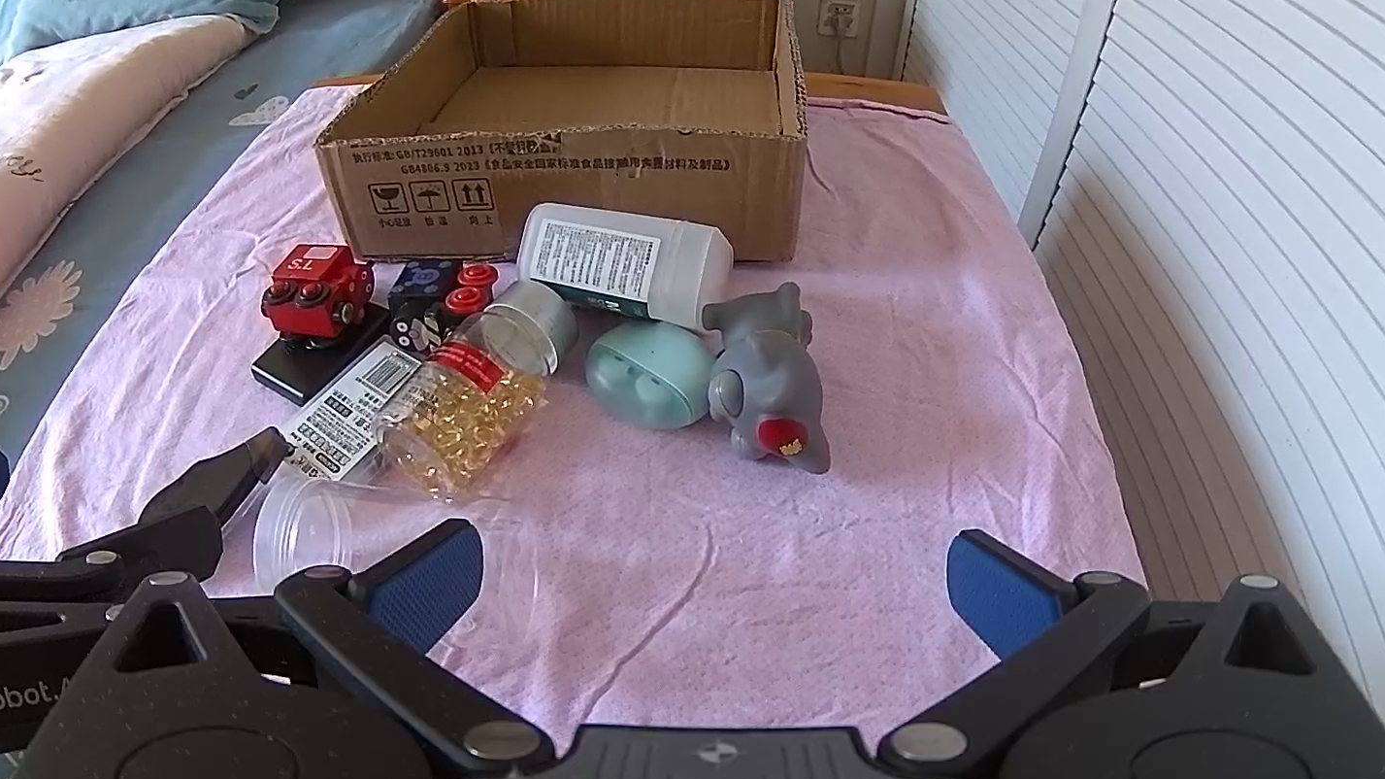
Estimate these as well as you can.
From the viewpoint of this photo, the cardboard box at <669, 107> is 47.8 cm away.
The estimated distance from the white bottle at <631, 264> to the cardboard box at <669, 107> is 23.0 cm.
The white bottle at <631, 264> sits 29.3 cm from the camera.
